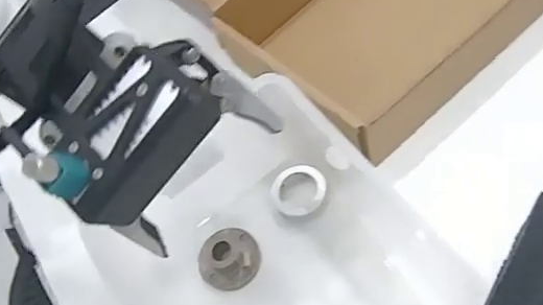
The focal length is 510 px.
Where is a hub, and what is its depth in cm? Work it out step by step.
Position in the image: (230, 261)
Edges: (206, 283), (252, 237)
Size in the image = sqrt((252 - 206)**2 + (283 - 237)**2) = 65 px
Real size ~ 5.4 cm
Distance = focal length * real size / size in the image = 510 * 5.4 / 65 = 42.4 cm
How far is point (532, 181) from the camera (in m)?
0.394
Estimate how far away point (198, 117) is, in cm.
18.8
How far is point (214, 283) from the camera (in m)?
0.425
